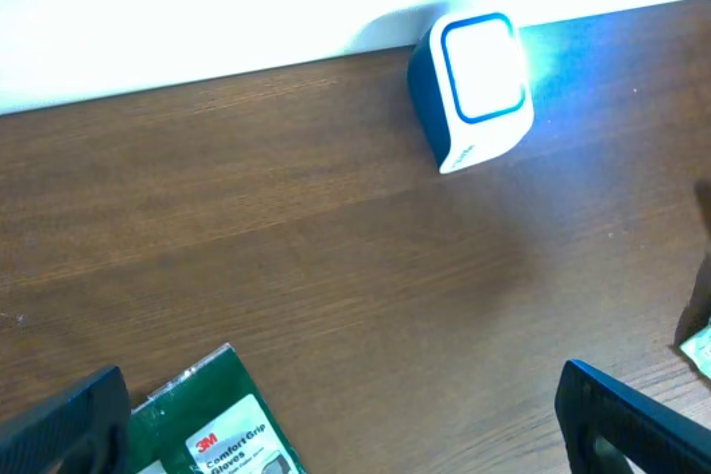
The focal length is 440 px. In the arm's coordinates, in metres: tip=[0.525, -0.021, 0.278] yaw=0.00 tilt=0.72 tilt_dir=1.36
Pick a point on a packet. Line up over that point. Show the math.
Packet: pixel (202, 429)
Where the gripper would land: (281, 351)
Gap right in the picture ≈ -0.059 m
Gap up in the picture ≈ -0.059 m
Picture right, in the arm's axes = (cos(yaw), sin(yaw)) = (cos(0.00), sin(0.00)) = (1.000, 0.000)
Picture up, in the arm's axes = (-sin(yaw), cos(yaw)) = (0.000, 1.000)
Move = gap right × picture right + gap up × picture up = -0.059 × (1.000, 0.000) + (-0.059) × (0.000, 1.000) = (-0.059, -0.059) m
Goal = tip + move = (0.525, -0.021) + (-0.059, -0.059) = (0.466, -0.080) m
Distance to move = √((-0.059)² + (-0.059)²) = 0.083 m
Already lined up (within 0.02 m)? 0.083 ≥ 0.02, so no
